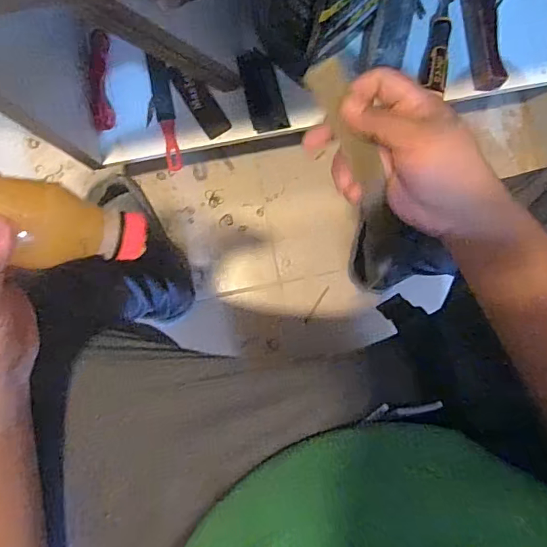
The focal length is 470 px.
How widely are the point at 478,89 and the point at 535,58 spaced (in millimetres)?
129

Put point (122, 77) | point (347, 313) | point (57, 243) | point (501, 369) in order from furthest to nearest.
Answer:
1. point (347, 313)
2. point (122, 77)
3. point (501, 369)
4. point (57, 243)

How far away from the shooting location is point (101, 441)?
37.0 centimetres

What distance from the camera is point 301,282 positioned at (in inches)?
34.69

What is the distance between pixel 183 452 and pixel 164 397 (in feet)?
0.135

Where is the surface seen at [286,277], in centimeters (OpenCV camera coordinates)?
(2.3, -0.2, 87.9)

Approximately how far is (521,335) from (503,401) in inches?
2.49

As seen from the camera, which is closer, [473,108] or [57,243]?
[57,243]

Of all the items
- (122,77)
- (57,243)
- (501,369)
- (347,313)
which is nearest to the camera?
(57,243)

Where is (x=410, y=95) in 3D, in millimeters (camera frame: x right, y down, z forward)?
(99, -130, 327)

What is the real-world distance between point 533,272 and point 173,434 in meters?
0.281

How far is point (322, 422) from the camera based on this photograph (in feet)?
1.274

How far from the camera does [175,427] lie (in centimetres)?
38.1

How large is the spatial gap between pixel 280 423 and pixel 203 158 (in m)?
0.602

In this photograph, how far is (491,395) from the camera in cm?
38.3

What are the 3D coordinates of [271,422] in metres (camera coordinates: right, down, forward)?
(-0.002, 0.109, 0.387)

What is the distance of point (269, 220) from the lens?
2.872 feet

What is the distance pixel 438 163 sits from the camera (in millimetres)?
310

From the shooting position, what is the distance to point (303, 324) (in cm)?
86.9

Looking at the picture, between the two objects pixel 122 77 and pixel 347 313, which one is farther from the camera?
pixel 347 313

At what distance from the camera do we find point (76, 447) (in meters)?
0.365

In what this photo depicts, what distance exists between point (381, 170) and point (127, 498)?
0.307 m

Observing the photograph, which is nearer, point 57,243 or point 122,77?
point 57,243
